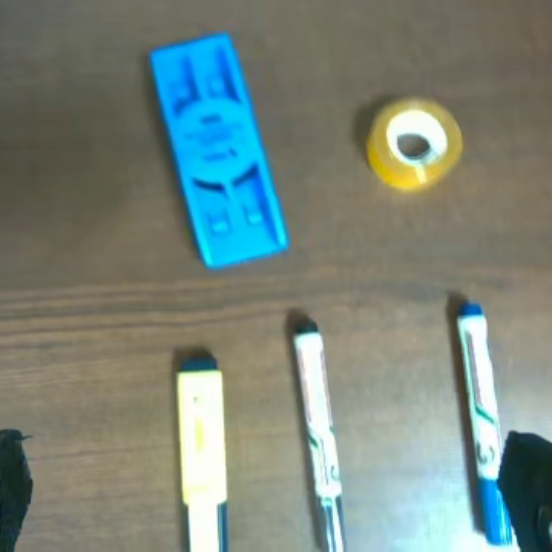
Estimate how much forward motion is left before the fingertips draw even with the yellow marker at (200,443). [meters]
Something like 0.15 meters.
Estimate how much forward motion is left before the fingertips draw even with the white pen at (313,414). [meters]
Something like 0.16 meters.
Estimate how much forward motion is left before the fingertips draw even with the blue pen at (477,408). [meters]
Something like 0.16 meters.
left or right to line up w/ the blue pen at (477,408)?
Should be right.
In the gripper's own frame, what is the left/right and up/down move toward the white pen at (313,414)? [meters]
Aligning the claw with the white pen at (313,414) in the gripper's frame takes 0.03 meters to the right and 0.13 meters down.
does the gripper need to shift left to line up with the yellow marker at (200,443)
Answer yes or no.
Yes
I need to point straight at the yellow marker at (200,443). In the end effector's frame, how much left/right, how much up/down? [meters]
It's 0.04 meters to the left and 0.14 meters down in the gripper's frame.
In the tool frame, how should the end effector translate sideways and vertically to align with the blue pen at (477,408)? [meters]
To line the gripper up with the blue pen at (477,408) in its own frame, it should move 0.12 meters to the right and 0.12 meters down.
